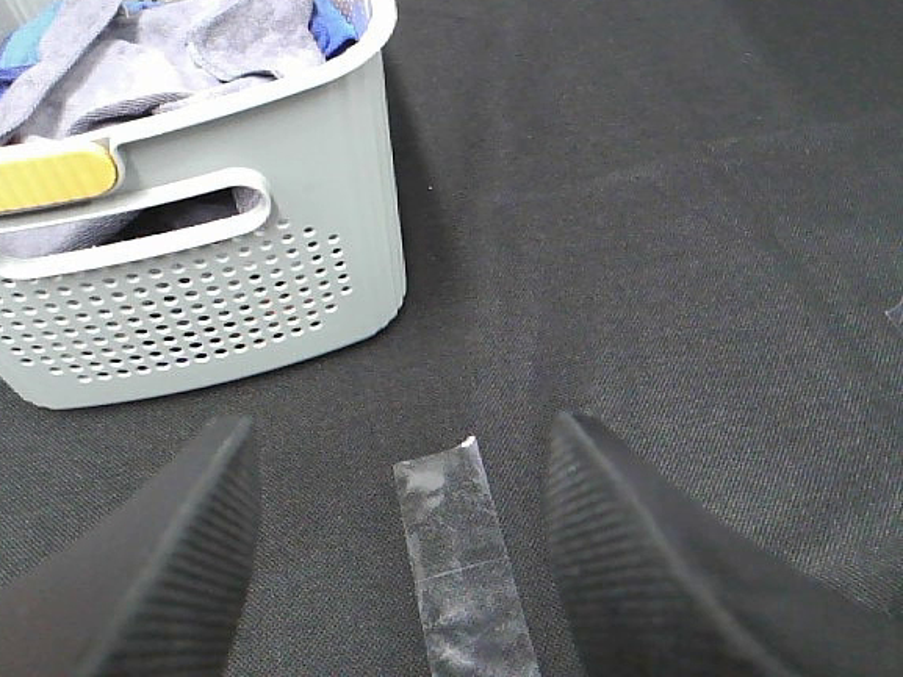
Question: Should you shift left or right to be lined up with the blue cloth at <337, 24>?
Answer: Going by the photo, left.

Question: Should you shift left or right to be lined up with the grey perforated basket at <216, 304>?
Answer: Going by the photo, left.

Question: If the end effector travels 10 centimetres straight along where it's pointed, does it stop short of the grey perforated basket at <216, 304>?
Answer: yes

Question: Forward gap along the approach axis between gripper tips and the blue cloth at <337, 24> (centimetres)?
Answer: Something like 44.4 centimetres.

